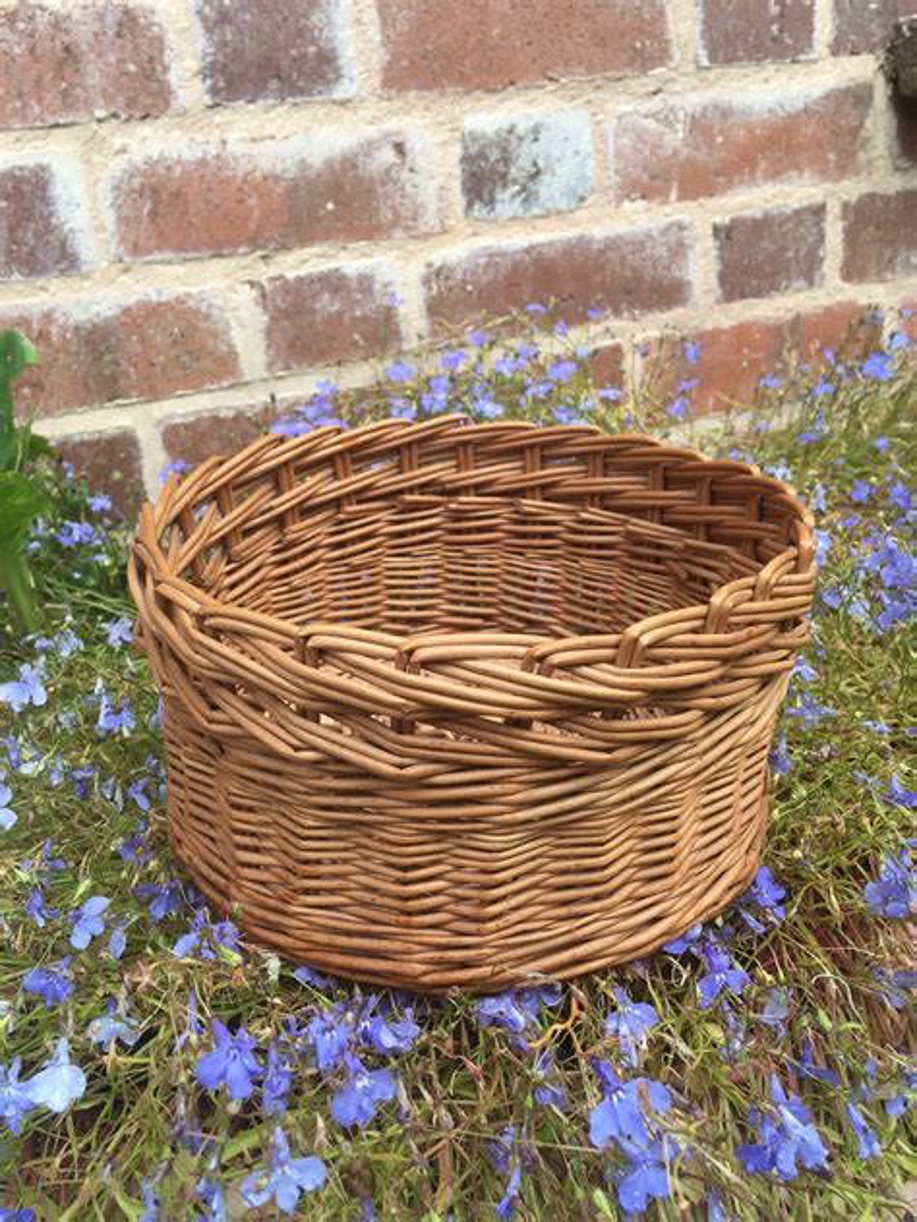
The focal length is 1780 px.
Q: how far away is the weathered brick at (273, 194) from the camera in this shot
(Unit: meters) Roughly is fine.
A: It's 1.06 m away.
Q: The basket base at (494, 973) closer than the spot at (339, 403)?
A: Yes
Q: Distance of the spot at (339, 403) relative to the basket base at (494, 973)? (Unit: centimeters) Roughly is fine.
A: My estimate is 49 cm.
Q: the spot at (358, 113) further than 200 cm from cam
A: No
